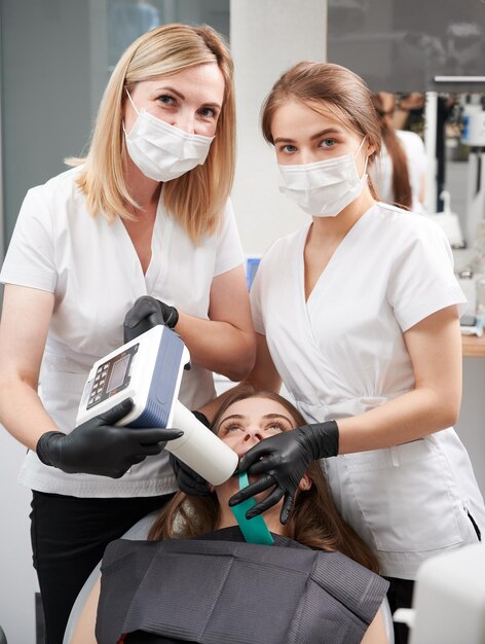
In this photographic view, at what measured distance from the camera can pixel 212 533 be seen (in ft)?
5.62

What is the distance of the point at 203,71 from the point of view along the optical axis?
1.63 m

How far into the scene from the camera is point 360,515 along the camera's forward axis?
1.68 m

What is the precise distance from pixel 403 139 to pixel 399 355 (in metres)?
1.57

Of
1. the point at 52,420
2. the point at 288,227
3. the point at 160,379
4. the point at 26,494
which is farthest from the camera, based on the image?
the point at 288,227

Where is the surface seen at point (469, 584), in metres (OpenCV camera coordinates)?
(0.14, 0.16, 0.51)

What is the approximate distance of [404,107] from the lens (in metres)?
2.98

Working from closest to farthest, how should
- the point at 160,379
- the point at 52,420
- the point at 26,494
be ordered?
the point at 160,379 → the point at 52,420 → the point at 26,494

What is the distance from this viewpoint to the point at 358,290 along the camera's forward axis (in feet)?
5.34

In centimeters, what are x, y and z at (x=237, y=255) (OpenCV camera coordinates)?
(-1, -15, 187)

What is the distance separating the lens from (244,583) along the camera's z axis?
1527mm

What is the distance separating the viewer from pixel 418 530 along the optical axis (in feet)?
5.34

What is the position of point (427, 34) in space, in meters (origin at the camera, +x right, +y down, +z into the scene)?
(0.65, -1.00, 2.95)

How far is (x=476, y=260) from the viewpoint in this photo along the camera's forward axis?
9.95 ft

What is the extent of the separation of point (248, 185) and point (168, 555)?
5.57 ft

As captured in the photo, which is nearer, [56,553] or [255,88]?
[56,553]

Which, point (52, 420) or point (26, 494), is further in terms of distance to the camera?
point (26, 494)

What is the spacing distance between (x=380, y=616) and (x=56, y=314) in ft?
2.78

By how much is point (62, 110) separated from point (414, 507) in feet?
7.23

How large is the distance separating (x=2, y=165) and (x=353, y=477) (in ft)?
6.96

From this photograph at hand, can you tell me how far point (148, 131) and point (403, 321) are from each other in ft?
2.01

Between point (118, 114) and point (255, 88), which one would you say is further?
point (255, 88)

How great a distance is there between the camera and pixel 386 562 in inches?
65.8
